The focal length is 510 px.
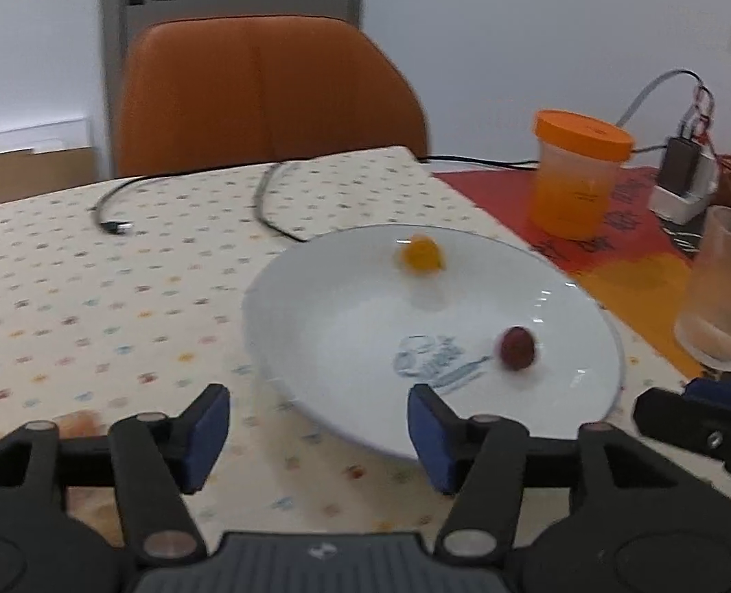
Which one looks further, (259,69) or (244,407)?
(259,69)

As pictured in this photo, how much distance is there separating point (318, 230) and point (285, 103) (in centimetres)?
37.2

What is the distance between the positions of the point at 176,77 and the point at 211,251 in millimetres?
325

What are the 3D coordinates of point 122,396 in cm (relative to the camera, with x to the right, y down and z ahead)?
(-12.8, 5.4, 24.7)

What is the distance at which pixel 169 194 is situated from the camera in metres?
0.454

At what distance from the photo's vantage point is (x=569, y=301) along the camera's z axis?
0.308 metres

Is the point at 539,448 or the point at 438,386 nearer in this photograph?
the point at 539,448

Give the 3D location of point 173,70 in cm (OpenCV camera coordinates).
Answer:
(-23.5, -28.1, 55.9)

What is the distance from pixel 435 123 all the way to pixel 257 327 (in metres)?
1.279

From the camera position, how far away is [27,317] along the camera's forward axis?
0.287 m

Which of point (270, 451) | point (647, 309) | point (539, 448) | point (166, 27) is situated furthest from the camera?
point (166, 27)

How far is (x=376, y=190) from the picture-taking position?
50.7 centimetres

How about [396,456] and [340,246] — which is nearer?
[396,456]

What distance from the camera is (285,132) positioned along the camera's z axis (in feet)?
2.349

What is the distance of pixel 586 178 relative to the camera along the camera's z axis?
0.430 meters

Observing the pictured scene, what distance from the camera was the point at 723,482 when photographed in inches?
8.90

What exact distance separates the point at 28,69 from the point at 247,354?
1.538 meters

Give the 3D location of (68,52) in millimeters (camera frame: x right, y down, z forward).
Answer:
(-909, -758, 1265)

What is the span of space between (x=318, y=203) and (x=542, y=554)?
16.71 inches

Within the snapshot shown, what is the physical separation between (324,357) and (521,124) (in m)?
0.996

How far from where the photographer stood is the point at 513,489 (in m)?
0.076

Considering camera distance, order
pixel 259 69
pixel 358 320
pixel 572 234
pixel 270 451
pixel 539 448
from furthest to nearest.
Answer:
1. pixel 259 69
2. pixel 572 234
3. pixel 358 320
4. pixel 270 451
5. pixel 539 448

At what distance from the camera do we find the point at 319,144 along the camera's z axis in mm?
741
